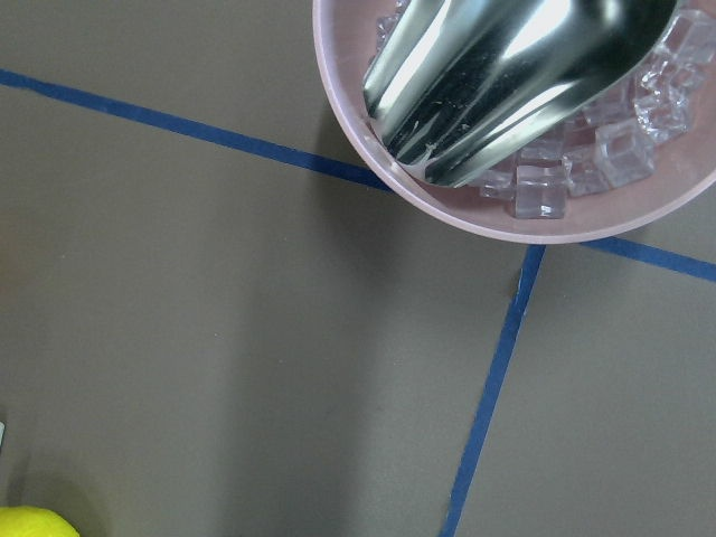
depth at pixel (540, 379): 32.1 centimeters
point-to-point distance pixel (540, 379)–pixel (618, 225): 13.2 centimeters
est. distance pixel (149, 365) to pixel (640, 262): 32.0 centimeters
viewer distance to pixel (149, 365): 34.8 centimeters
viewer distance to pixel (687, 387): 31.3 centimeters
